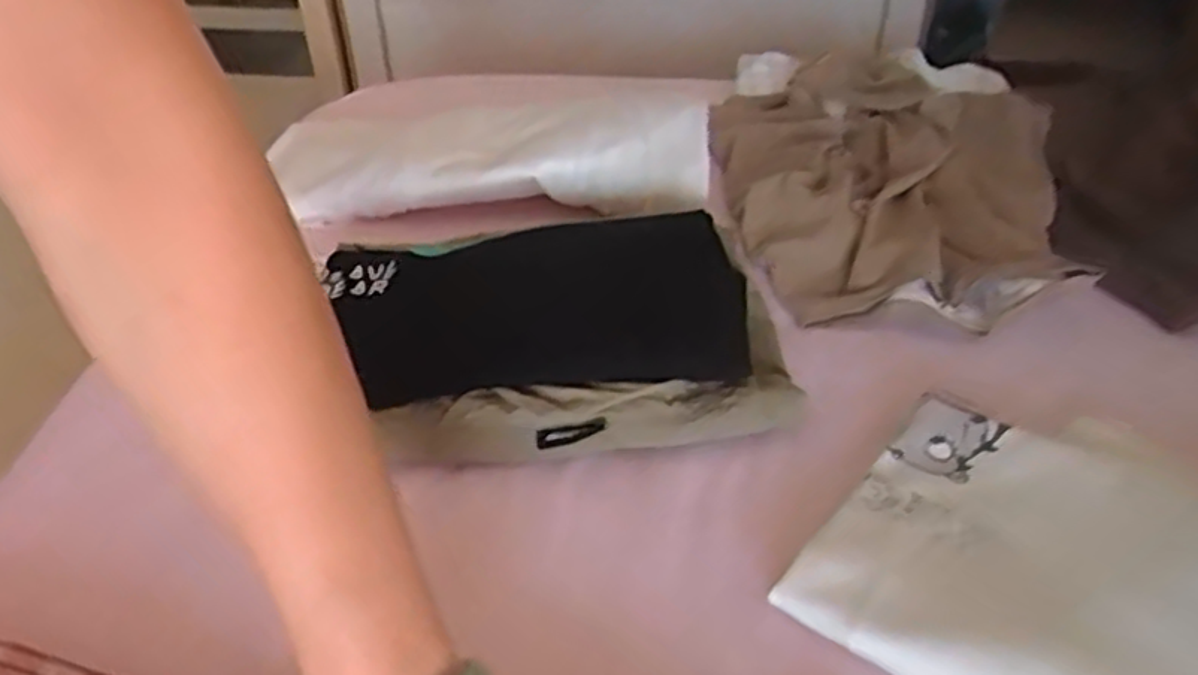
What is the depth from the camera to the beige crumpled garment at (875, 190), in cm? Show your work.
Edges: (721, 185), (1054, 185)
True size across the line of sight ≈ 25.2 cm
Size in the image = 1054 - 721 = 333 px
Focal length ≈ 950 px
Distance = focal length · true size / size in the image = 950 · 25.2 / 333 = 71.9 cm
